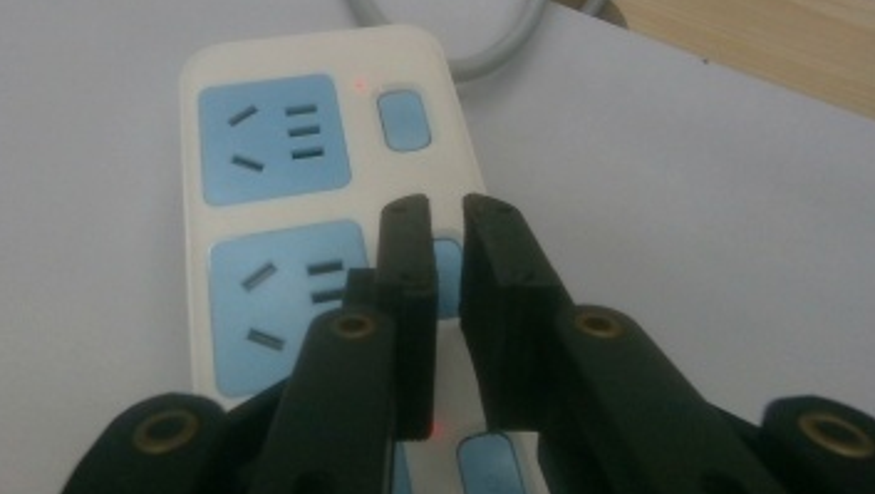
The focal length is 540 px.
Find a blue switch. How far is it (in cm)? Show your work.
Location: (400, 105)
Edge pixels: (382, 126), (425, 115)
Span in the image = √((425 - 382)² + (126 - 115)²) = 44 px
Actual span ≈ 1.2 cm
Depth = focal length · actual span / span in the image = 540 · 1.2 / 44 = 14.7 cm
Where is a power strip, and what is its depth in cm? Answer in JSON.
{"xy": [323, 122], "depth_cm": 13.5}
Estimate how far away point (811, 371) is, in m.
0.147
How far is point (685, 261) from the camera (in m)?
0.158
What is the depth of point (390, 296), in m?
0.073
